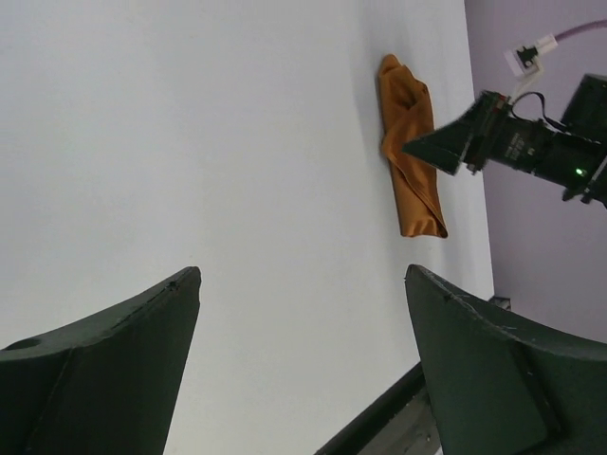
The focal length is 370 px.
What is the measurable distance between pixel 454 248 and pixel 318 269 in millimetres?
364

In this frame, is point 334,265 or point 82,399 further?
point 334,265

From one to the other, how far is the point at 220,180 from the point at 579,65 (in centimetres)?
74.5

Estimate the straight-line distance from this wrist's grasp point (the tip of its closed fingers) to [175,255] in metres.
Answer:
0.180

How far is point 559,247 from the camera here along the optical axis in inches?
30.22

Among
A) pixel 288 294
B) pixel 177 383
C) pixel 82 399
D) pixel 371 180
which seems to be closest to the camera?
pixel 82 399

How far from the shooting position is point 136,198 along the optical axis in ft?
0.912

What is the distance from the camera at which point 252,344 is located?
34.7cm

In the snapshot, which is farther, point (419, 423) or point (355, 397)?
point (419, 423)

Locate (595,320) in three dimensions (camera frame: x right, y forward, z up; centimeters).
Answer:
(60.5, 74.8, -20.0)

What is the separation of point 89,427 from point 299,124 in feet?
1.187

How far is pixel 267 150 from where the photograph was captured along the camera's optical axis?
369 mm

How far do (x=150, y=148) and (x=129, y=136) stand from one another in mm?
17

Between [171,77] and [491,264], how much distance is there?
817 millimetres

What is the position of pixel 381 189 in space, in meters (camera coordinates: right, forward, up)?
(0.109, 0.508, 0.049)

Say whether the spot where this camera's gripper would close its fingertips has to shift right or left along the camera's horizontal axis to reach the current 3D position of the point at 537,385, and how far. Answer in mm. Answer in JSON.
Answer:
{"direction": "right", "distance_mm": 44}

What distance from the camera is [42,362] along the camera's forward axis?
6.1 cm

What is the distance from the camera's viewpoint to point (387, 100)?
1.653ft

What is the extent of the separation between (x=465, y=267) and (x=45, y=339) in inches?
28.39

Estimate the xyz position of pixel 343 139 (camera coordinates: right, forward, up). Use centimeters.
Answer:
(5.1, 45.4, 10.4)

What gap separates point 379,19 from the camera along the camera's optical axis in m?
0.511

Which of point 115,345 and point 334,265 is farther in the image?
point 334,265

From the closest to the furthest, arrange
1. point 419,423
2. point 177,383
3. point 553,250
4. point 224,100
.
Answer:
point 177,383 → point 224,100 → point 419,423 → point 553,250

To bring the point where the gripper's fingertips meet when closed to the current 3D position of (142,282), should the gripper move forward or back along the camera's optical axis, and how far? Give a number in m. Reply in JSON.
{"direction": "forward", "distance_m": 0.130}

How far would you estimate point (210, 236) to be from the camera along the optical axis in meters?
0.321

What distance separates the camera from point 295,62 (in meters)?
0.396

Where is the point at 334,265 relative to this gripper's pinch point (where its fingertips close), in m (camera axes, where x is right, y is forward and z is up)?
(0.039, 0.284, -0.030)
